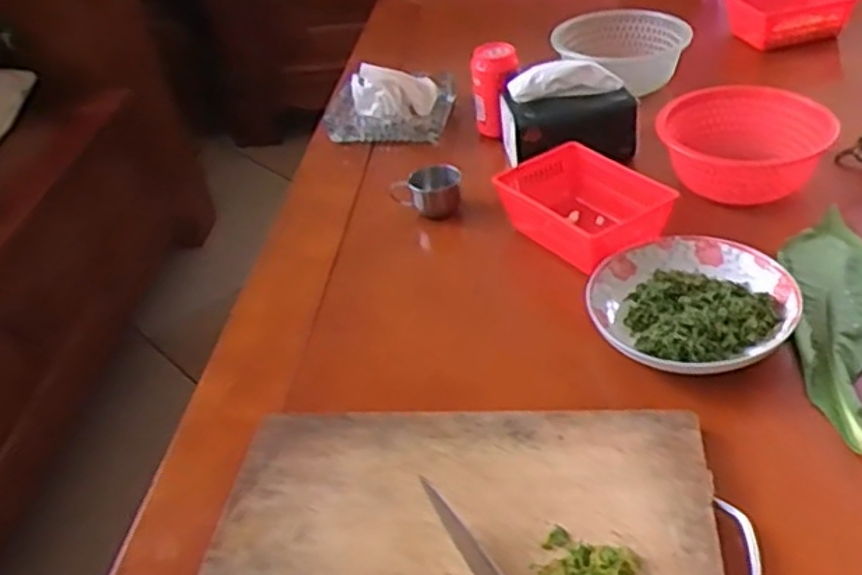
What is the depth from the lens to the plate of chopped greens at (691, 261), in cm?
69.6
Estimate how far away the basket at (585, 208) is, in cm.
81.2
